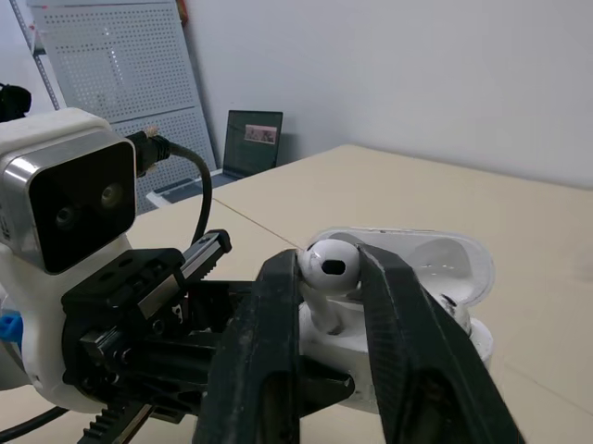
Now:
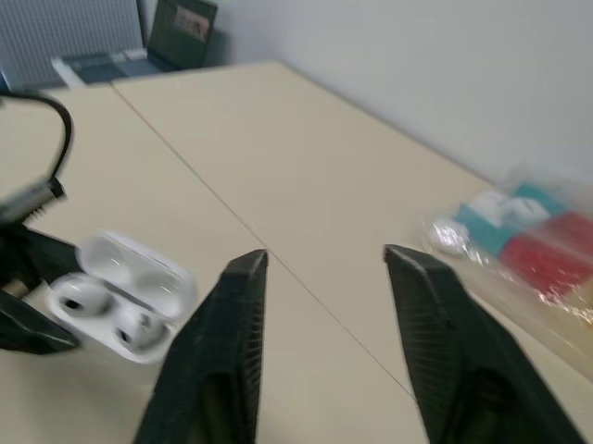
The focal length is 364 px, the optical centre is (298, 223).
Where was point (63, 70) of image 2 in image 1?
[155, 199]
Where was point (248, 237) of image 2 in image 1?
hidden
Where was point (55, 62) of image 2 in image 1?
[148, 195]
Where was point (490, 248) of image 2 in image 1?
out of view
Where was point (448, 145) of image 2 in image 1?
[566, 173]
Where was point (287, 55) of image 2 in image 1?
[356, 135]
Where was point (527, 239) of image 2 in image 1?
out of view
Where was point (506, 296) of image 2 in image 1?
out of view
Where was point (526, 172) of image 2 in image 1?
out of view
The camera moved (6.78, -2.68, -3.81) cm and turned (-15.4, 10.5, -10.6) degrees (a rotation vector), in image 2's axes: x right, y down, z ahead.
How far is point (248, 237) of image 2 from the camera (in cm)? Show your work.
In image 1: hidden, so can't triangulate
Depth ≈ 40.8 cm
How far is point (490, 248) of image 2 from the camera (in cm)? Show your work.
In image 1: out of view, so can't triangulate
Depth ≈ 41.1 cm
